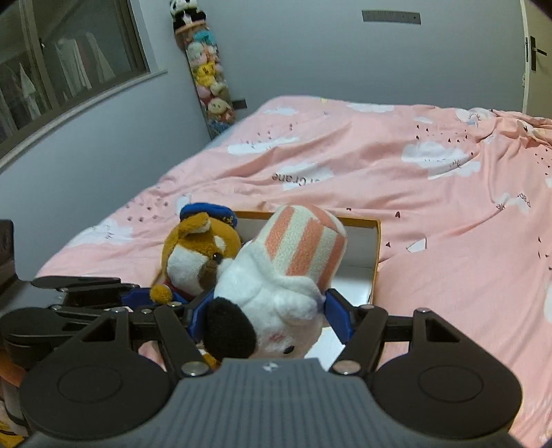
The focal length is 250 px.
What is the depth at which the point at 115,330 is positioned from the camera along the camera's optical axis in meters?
0.072

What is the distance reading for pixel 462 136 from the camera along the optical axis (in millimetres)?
611

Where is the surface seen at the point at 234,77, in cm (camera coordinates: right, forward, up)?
(-31.4, 188.0, 131.3)

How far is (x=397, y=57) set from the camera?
52.90 inches

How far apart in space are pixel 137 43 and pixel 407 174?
200.2 centimetres

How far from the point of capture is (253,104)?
6.698ft

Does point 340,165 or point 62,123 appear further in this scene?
point 62,123

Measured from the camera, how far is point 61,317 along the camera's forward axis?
0.107m

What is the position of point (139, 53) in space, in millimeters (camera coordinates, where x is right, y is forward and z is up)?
(-984, 1392, 1342)

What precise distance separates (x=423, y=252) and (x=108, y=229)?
0.686 metres

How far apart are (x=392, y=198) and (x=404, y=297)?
26.3 cm

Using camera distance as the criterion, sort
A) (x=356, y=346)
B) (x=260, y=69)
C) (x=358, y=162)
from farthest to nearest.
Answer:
(x=260, y=69) → (x=358, y=162) → (x=356, y=346)

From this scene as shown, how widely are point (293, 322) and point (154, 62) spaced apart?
2.090 metres

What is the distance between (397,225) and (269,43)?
73.13 inches

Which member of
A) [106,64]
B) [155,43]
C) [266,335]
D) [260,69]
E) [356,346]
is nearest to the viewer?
[356,346]

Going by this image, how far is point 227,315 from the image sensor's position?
107mm

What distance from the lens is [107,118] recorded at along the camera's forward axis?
4.093 ft

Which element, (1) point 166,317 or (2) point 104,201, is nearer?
(1) point 166,317

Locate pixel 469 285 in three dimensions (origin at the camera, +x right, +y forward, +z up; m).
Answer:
(0.255, 0.256, -0.068)

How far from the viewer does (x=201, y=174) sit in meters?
0.683

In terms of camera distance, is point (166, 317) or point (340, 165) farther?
point (340, 165)

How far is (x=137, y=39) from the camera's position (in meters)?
1.319

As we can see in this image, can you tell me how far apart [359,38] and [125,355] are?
80.04 inches
